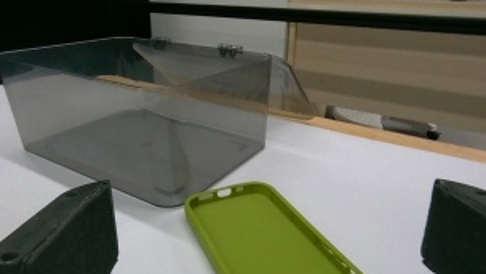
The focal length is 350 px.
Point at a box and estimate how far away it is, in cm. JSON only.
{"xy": [139, 111], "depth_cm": 24.4}
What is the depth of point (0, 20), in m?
1.29
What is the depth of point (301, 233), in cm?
25.3
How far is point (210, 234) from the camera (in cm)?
25.1
